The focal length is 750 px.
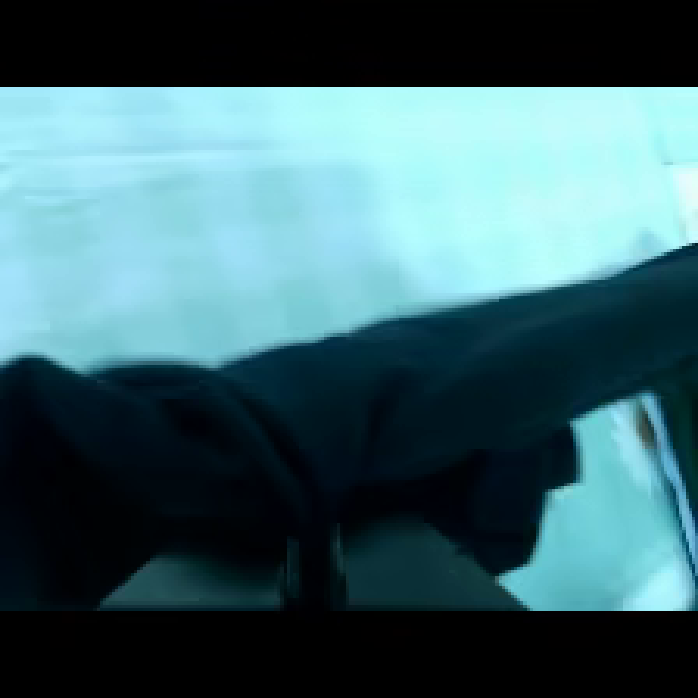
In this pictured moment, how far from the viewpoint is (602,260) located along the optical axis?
736 millimetres

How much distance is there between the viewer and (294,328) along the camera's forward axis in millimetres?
503

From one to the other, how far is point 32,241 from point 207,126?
144 mm

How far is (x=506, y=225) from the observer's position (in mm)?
658

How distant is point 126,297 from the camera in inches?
17.15

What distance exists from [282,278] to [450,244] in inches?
6.82

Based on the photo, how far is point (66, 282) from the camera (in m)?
0.417

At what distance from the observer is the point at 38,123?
16.70 inches

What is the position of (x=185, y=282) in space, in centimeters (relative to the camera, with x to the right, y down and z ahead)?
(-8.6, -4.9, 46.1)

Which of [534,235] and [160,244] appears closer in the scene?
[160,244]

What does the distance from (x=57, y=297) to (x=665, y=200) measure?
0.679 m

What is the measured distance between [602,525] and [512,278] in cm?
23.7

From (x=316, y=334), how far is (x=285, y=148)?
0.437 feet

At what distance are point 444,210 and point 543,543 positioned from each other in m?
0.288

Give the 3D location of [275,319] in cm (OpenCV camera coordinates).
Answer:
(-3.3, -2.8, 49.6)

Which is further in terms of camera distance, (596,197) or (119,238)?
(596,197)

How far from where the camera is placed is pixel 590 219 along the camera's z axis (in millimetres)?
734

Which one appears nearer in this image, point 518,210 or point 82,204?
point 82,204

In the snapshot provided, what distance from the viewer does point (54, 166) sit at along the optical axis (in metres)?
0.425

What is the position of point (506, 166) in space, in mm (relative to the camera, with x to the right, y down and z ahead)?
(162, -175, 671)

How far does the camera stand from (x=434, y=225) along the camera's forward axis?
60.4cm
